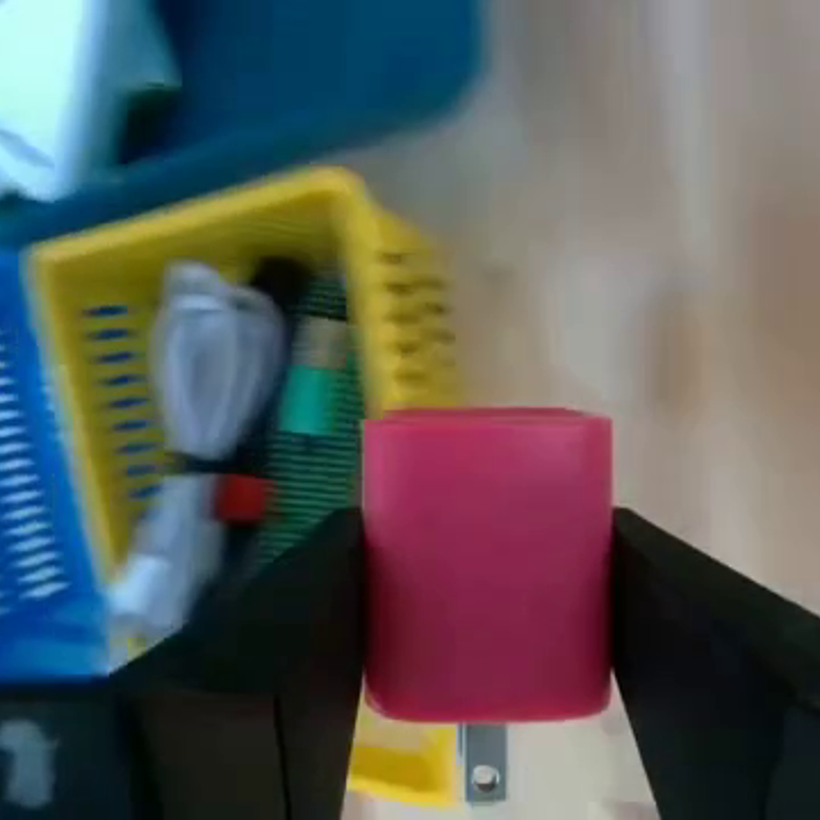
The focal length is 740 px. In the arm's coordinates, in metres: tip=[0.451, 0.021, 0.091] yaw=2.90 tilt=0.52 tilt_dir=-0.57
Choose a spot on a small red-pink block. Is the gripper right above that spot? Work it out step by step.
Small red-pink block: pixel (486, 559)
Where the gripper would land: (492, 545)
Gap right in the picture ≈ 0.007 m
Gap up in the picture ≈ 0.006 m
Picture right, in the arm's axes = (cos(yaw), sin(yaw)) = (cos(2.90), sin(2.90)) = (-0.971, 0.239)
Picture up, in the arm's axes = (-sin(yaw), cos(yaw)) = (-0.239, -0.971)
Move = gap right * picture right + gap up * picture up = 0.007 * (-0.971, 0.239) + 0.006 * (-0.239, -0.971) = (-0.008, -0.004) m
Target = tip + move = (0.451, 0.021) + (-0.008, -0.004) = (0.443, 0.017) m
Distance to move = sqrt((-0.008)^2 + (-0.004)^2) = 0.009 m
Lined up (within 0.02 m)? 0.009 < 0.02, so yes
